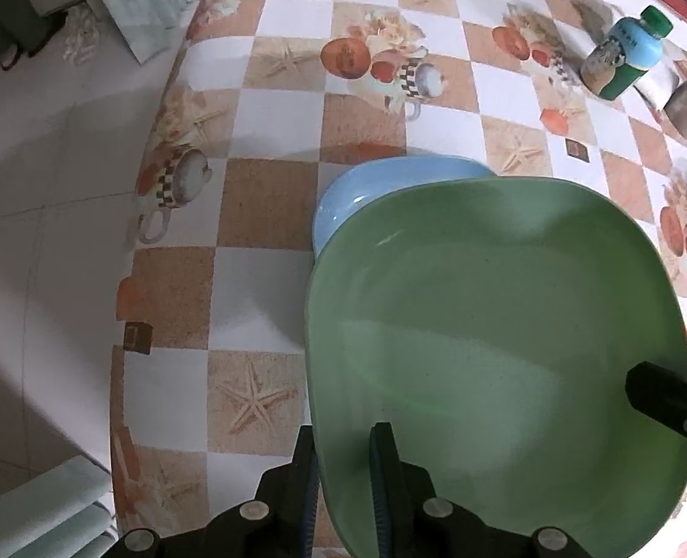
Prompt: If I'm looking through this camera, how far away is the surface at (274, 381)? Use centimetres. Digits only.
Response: 22.0

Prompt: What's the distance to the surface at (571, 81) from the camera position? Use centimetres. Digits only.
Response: 29.2

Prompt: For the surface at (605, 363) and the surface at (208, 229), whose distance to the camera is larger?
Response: surface at (208, 229)

